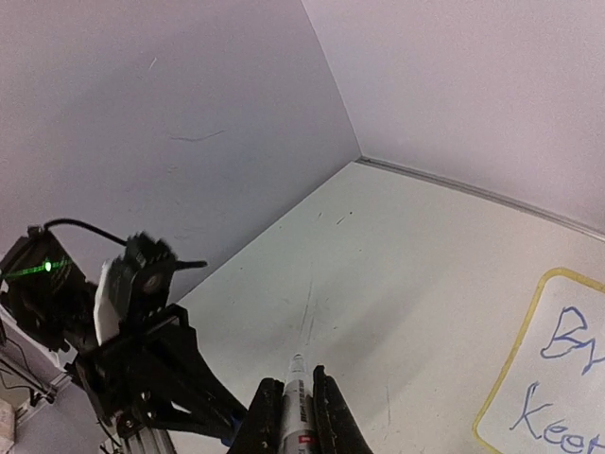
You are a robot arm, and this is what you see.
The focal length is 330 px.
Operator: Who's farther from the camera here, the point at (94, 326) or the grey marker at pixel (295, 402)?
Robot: The point at (94, 326)
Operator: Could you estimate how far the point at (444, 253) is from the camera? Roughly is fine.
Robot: 0.51 m
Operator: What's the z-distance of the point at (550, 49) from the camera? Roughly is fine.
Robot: 0.31 m
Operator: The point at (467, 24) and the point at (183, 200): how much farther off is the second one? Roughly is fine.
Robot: 0.28 m
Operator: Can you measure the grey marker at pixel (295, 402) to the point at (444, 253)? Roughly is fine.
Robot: 0.50 m
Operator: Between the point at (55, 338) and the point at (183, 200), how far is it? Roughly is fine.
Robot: 0.48 m
